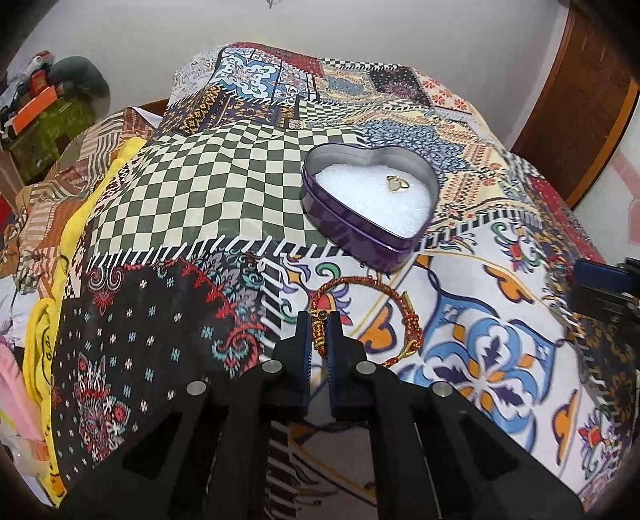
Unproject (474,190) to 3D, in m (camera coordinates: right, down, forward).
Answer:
(0.140, -0.061, 0.186)

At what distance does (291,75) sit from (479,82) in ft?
5.307

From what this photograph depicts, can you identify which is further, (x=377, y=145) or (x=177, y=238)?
(x=377, y=145)

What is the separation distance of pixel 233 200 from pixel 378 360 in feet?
0.452

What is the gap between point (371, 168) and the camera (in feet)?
0.593

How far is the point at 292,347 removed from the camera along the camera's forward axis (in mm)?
93

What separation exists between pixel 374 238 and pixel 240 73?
42.0 cm

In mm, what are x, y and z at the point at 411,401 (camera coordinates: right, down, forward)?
(28, 45, 64)

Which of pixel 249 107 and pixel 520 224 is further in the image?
pixel 249 107

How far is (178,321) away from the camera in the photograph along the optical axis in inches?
4.68

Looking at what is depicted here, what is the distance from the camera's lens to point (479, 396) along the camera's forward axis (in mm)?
80

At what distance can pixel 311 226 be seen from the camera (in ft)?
0.564

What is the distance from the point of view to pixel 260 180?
184 millimetres

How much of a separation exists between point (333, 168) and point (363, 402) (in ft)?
0.519

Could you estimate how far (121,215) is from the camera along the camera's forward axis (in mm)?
151

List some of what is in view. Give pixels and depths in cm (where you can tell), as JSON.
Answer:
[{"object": "patchwork bedspread", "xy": [200, 192], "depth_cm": 16.3}, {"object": "red-and-gold bracelet", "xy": [410, 316]}, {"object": "purple heart-shaped tin", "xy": [360, 236], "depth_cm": 14.3}]

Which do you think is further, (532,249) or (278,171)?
(278,171)

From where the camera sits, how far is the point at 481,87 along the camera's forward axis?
1148mm
